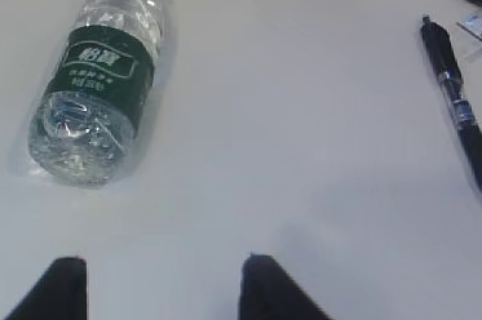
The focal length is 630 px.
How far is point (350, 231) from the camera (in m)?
0.362
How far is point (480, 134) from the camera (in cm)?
37.7
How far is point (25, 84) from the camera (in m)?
0.449
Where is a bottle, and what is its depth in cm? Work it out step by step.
Position in the image: (88, 116)
Opposite edges: (65, 47), (151, 85)
Apparent span = √((151 - 65)² + (85 - 47)²) = 94 px
Real span ≈ 5.9 cm
Distance = focal length × real span / apparent span = 630 × 5.9 / 94 = 39.5 cm
